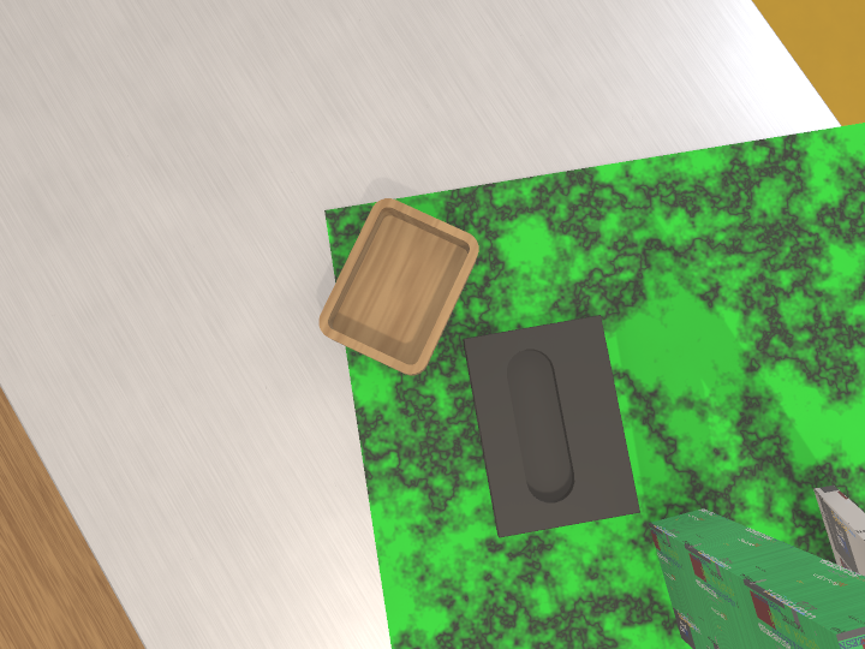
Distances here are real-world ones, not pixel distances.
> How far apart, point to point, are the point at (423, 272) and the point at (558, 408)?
around 4.6 inches
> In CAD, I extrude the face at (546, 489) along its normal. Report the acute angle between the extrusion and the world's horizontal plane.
around 90°
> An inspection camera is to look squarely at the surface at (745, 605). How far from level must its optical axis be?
around 0°
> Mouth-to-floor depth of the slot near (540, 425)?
around 0.3 inches
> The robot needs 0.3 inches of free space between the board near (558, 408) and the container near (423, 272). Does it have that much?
yes
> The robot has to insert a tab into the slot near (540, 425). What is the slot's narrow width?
around 1.1 inches
